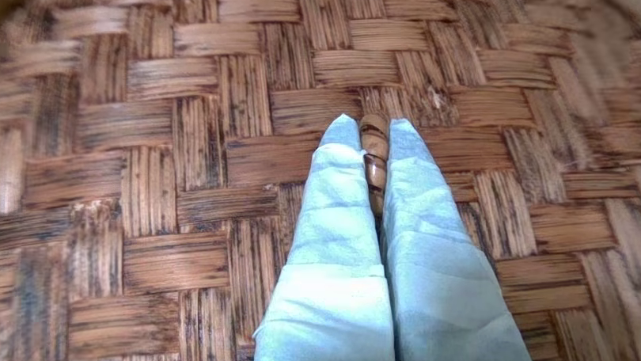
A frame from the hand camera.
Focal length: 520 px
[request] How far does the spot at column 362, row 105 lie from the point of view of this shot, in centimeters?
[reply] About 15.0 centimeters.
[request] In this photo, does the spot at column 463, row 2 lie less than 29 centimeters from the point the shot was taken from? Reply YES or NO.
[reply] YES
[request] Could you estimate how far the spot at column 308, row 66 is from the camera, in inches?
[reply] The depth is 6.1 inches.
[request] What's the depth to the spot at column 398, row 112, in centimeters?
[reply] It's roughly 15.1 centimeters from the lens.
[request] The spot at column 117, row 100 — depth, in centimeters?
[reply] Close to 14.5 centimeters.
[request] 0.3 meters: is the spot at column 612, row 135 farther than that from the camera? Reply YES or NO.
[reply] NO
